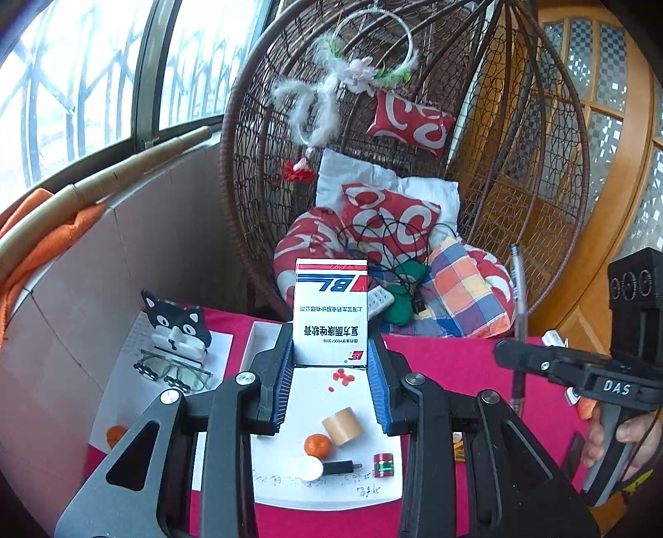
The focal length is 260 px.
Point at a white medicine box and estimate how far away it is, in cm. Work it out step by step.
Pixel: (332, 306)
Endpoints: (329, 366), (331, 260)
Apparent size = sqrt((331 - 329)^2 + (366 - 260)^2) = 106 px
Actual size: about 4.5 cm
Depth = focal length * actual size / apparent size = 260 * 4.5 / 106 = 11.0 cm
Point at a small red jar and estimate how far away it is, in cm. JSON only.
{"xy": [384, 466], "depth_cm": 29.2}
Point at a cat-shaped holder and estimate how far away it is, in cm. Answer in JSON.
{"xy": [174, 327], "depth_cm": 35.0}
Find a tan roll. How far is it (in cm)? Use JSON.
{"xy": [343, 425], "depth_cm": 31.9}
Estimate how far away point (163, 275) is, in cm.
47.3
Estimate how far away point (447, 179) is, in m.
0.96
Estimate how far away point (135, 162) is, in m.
0.34
